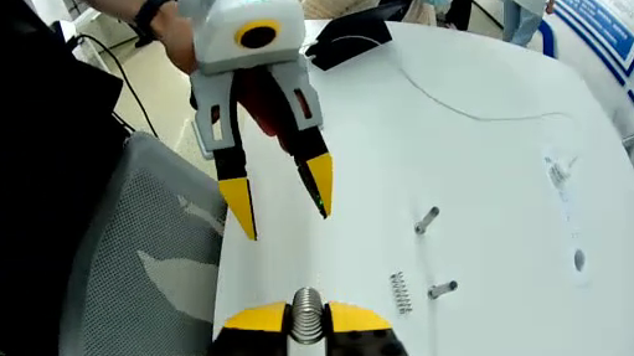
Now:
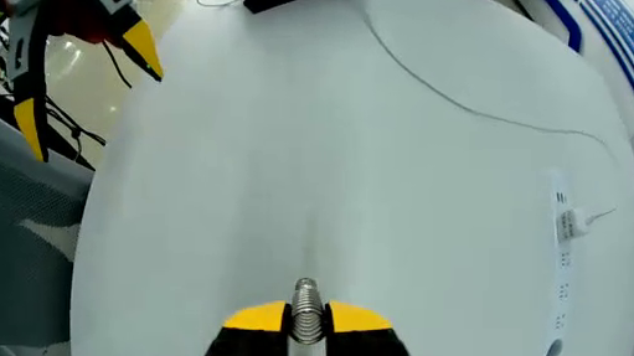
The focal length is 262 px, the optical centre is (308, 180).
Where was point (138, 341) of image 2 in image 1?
hidden
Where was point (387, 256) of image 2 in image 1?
[457, 204]
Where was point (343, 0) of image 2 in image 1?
[379, 55]
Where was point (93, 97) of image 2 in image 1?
hidden
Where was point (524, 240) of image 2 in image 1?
[532, 187]
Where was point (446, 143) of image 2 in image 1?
[469, 139]
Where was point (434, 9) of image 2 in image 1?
[439, 52]
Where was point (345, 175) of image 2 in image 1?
[421, 164]
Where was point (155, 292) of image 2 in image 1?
[316, 259]
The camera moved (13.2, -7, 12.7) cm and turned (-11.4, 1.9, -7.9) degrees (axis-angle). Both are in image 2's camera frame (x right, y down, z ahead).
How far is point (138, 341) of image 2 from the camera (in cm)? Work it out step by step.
Same point in image 1: hidden, so can't triangulate
Depth by eye: about 17.7 cm
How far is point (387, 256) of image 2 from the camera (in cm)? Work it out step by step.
Same point in image 1: (457, 204)
Lens distortion: too large to triangulate
Depth by eye: about 21.3 cm
